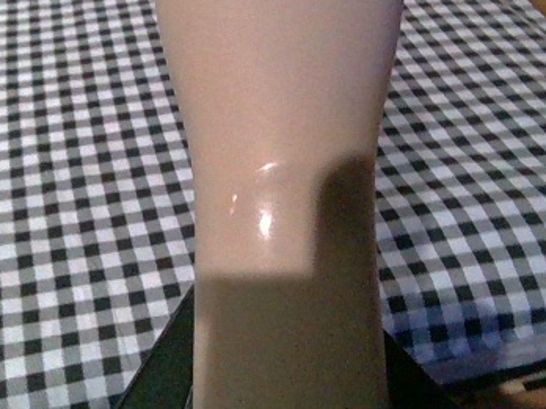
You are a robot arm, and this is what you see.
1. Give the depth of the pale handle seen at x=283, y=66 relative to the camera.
0.080 m
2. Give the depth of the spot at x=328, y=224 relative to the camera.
0.075 m
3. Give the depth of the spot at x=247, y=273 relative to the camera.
0.073 m
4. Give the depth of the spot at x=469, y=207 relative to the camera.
0.406 m
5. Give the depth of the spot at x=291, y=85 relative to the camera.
0.080 m
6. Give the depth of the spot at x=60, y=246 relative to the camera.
0.377 m
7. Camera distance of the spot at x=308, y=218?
0.075 m
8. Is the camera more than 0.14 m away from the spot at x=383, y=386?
No
